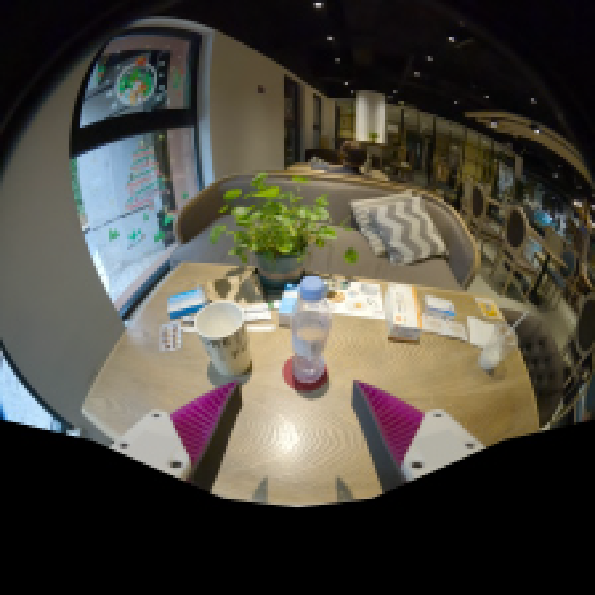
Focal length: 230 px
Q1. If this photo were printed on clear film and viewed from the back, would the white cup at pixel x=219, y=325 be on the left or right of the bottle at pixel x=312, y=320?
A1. right

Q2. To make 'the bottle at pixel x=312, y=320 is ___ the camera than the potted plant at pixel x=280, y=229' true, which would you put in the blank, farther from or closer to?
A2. closer to

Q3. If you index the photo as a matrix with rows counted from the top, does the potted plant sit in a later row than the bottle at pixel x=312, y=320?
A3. no

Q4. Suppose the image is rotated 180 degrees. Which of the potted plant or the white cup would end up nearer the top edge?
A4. the white cup

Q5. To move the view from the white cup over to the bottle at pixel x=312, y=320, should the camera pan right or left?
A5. right

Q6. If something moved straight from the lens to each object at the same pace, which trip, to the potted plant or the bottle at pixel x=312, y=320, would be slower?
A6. the potted plant

